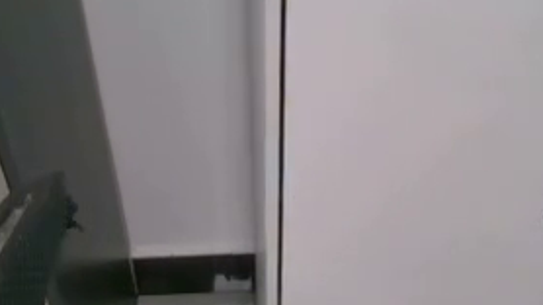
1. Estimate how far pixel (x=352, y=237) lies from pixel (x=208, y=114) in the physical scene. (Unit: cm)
28.9
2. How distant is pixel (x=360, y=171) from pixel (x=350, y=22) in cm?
10.8
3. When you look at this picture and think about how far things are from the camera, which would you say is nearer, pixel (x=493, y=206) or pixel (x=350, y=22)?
pixel (x=350, y=22)
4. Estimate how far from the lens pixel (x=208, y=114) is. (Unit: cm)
71.3
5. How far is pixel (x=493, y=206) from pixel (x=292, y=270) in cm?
15.9
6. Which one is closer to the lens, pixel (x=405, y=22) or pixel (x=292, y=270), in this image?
pixel (x=405, y=22)
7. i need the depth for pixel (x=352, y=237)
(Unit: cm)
47.7
